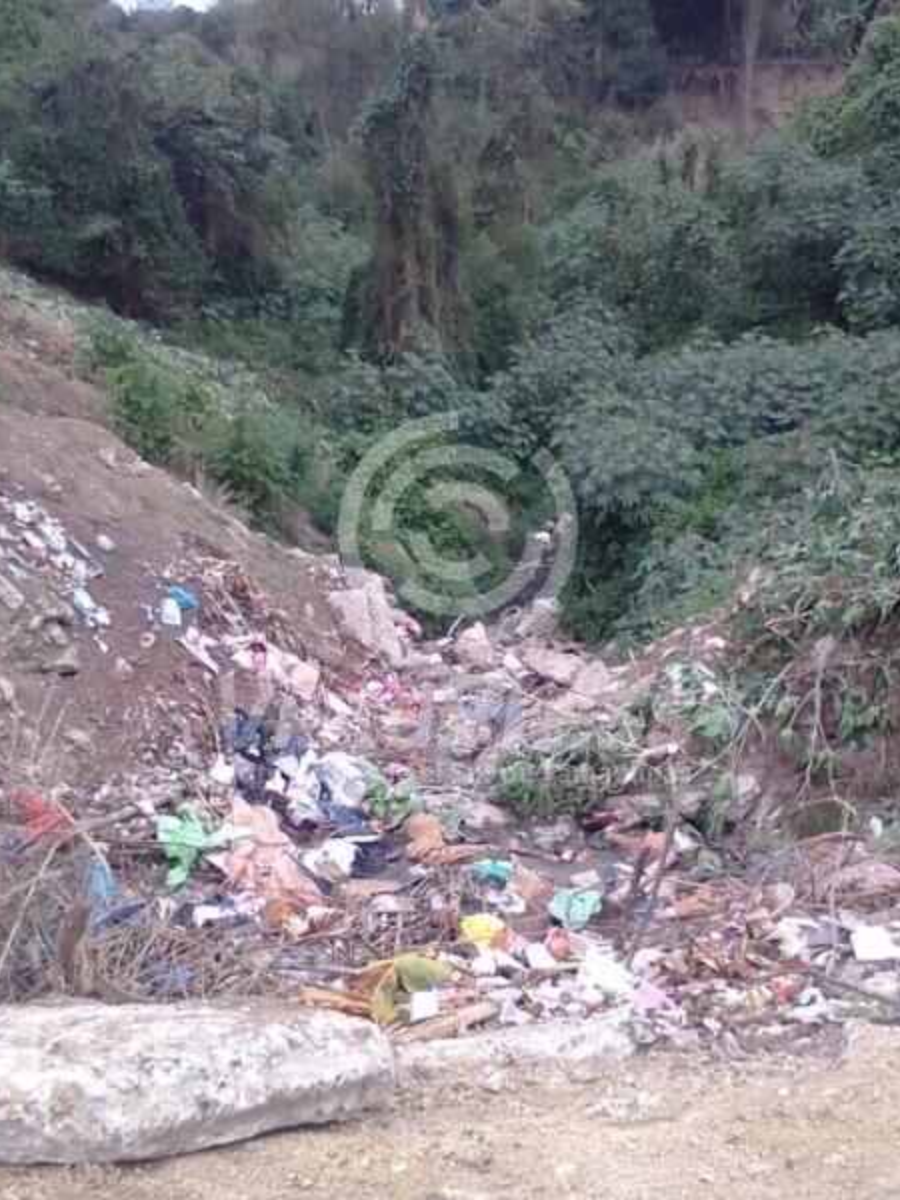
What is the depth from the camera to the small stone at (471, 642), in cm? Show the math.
Edge pixels: (467, 628), (486, 669)
Real size across the line of sight ~ 26.4 cm
Size in pixels = sqrt((486 - 467)**2 + (669 - 628)**2) = 45 px
Focal length ~ 1300 px
Depth = focal length * real size / size in pixels = 1300 * 26.4 / 45 = 762.7 cm
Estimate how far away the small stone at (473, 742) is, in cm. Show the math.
Edge pixels: (450, 738), (493, 738)
Real size across the line of sight ~ 20.1 cm
Size in pixels = 493 - 450 = 43 px
Depth = focal length * real size / size in pixels = 1300 * 20.1 / 43 = 607.7 cm
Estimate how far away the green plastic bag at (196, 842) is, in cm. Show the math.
Edge pixels: (165, 885), (230, 827)
Real size across the line of sight ~ 29.1 cm
Size in pixels = sqrt((230 - 165)**2 + (885 - 827)**2) = 87 px
Depth = focal length * real size / size in pixels = 1300 * 29.1 / 87 = 434.8 cm
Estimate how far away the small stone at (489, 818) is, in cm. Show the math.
Edge pixels: (462, 811), (510, 824)
Real size across the line of sight ~ 19.8 cm
Size in pixels = sqrt((510 - 462)**2 + (824 - 811)**2) = 50 px
Depth = focal length * real size / size in pixels = 1300 * 19.8 / 50 = 514.8 cm
